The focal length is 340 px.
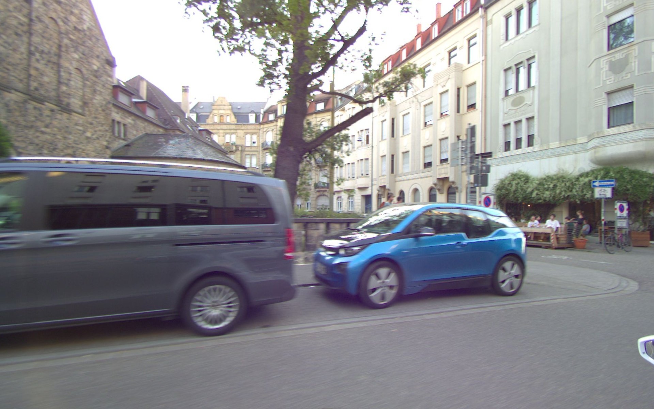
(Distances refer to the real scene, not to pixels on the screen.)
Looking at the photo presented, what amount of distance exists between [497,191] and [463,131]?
1507 cm

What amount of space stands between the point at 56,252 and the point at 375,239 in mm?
3796

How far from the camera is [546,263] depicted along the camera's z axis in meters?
9.07

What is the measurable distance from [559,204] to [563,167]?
2038 millimetres

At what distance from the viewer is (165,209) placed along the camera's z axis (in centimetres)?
357

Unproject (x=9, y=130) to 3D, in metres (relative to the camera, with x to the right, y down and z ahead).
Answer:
(-12.98, -2.97, 13.61)

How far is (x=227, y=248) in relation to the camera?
12.6 feet

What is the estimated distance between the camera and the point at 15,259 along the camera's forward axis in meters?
3.12

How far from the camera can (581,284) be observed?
6.65 m

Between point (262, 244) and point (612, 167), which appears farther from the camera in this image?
point (612, 167)

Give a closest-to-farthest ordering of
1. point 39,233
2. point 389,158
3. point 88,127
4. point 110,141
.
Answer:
1. point 39,233
2. point 88,127
3. point 110,141
4. point 389,158

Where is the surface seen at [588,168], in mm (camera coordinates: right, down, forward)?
(13158, -1864, 17033)

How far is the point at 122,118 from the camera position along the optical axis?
2741cm

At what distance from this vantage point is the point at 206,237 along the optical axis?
3.71 metres

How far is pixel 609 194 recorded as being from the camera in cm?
1568

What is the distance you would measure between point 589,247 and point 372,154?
86.7ft

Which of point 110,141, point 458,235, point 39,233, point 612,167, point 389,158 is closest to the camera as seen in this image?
point 39,233

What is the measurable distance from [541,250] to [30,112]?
24303mm

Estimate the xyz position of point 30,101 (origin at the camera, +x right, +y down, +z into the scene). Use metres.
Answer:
(-15.00, -5.07, 16.83)

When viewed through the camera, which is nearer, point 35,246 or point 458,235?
point 35,246

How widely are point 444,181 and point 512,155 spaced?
6.54m

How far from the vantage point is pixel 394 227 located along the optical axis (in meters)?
5.18

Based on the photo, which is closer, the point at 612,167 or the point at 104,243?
the point at 104,243
